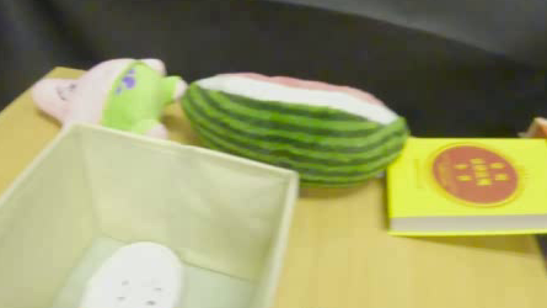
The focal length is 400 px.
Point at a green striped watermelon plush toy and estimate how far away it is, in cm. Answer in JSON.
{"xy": [320, 129], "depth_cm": 43.0}
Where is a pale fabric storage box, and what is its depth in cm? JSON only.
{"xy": [117, 187], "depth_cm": 32.8}
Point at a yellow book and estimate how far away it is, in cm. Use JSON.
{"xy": [472, 185], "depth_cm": 45.7}
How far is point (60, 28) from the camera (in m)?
0.740
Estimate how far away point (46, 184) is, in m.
0.275
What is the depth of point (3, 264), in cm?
23.9
